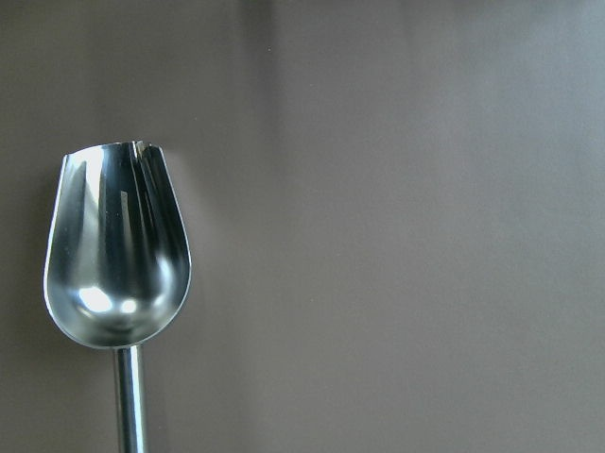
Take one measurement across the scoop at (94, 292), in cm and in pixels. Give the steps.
True size ≈ 9.1 cm
Edges: (44, 286), (182, 303)
Size in the image = √((182 − 44)² + (303 − 286)²) = 139 px
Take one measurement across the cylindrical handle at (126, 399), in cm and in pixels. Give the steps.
True size ≈ 1.8 cm
Edges: (117, 400), (143, 399)
Size in the image = √((143 − 117)² + (400 − 399)²) = 26 px
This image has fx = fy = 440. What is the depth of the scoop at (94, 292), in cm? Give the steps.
Distance from the camera = focal length × true size / size in the image = 440 × 9.1 / 139 = 28.8 cm
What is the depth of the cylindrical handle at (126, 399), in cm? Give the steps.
Distance from the camera = focal length × true size / size in the image = 440 × 1.8 / 26 = 30.5 cm
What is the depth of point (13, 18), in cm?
32.4
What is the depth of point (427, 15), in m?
0.331
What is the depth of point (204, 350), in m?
0.327
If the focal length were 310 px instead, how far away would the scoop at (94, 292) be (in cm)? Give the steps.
Distance from the camera = focal length × true size / size in the image = 310 × 9.1 / 139 = 20.3 cm
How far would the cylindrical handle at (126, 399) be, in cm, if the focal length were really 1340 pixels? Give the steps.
Distance from the camera = focal length × true size / size in the image = 1340 × 1.8 / 26 = 92.8 cm
